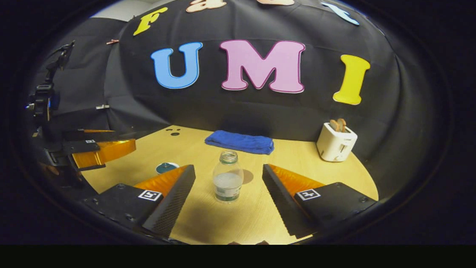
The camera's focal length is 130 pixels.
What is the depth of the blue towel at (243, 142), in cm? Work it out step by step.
Real size ≈ 30.0 cm
Endpoints: (207, 137), (273, 147)
Apparent size = √((273 − 207)² + (147 − 137)²) = 67 px
Distance from the camera = focal length × real size ÷ apparent size = 130 × 30.0 ÷ 67 = 58.2 cm
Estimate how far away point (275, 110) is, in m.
0.568
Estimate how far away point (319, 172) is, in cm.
36.8
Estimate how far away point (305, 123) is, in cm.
55.0
